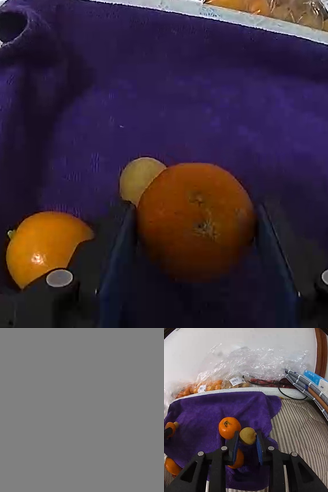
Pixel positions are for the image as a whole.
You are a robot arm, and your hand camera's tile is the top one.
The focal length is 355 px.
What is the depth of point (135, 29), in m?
0.212
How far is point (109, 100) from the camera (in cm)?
19.7
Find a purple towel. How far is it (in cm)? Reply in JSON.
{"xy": [202, 95], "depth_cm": 21.9}
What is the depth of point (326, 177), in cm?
19.7
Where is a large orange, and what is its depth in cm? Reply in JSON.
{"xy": [196, 220], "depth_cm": 10.4}
